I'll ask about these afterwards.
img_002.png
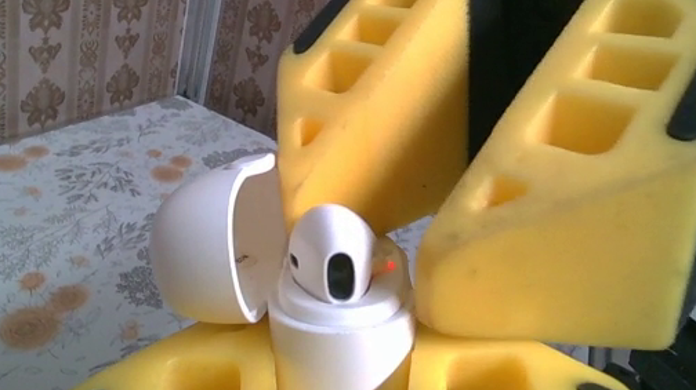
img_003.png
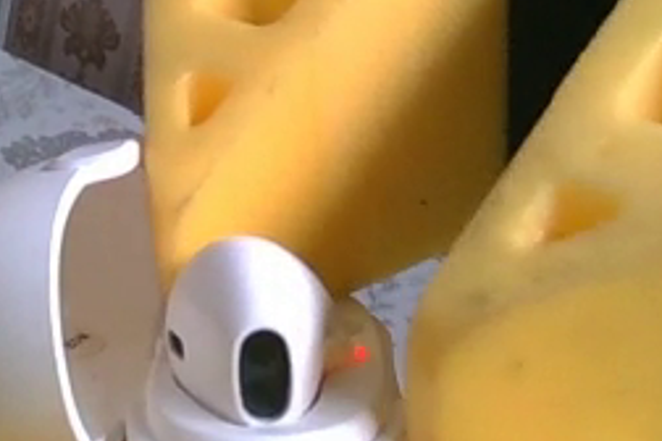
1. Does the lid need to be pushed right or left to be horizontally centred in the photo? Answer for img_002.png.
right
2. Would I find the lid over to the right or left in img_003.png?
left
